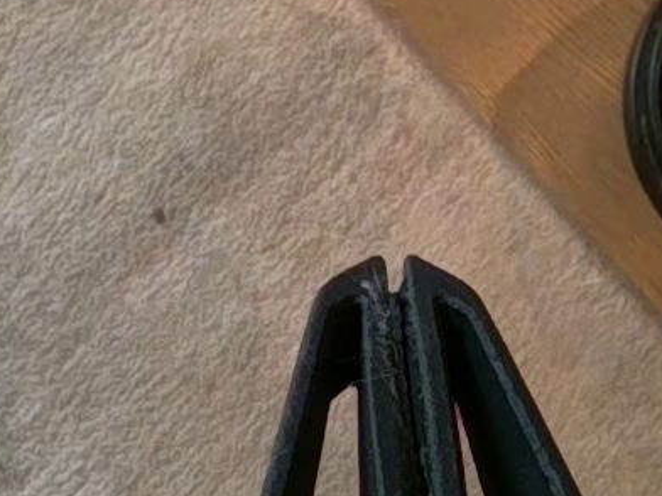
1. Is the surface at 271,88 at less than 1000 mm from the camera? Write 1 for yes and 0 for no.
1
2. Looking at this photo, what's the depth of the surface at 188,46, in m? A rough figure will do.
0.70 m.
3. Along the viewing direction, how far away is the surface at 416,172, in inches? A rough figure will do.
27 in.
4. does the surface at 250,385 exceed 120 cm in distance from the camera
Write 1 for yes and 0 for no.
0
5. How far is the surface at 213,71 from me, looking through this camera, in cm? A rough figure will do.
70 cm.
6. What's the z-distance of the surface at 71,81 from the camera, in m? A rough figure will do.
0.69 m.
